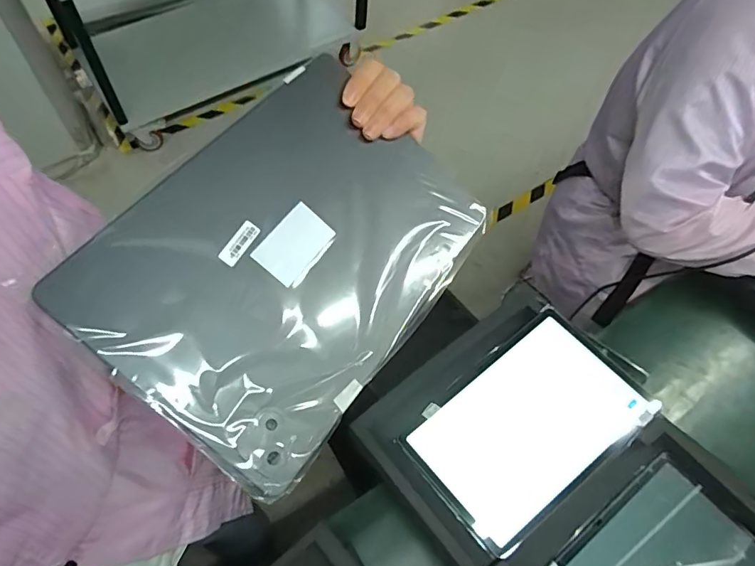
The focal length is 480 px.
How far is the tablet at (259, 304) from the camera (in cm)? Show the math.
Endpoints: (142, 403), (408, 137)
True span: about 23.4 cm
Span in pixels = sqrt((408 - 142)^2 + (403 - 137)^2) = 376 px
Depth = focal length * true span / span in pixels = 480 * 23.4 / 376 = 29.9 cm
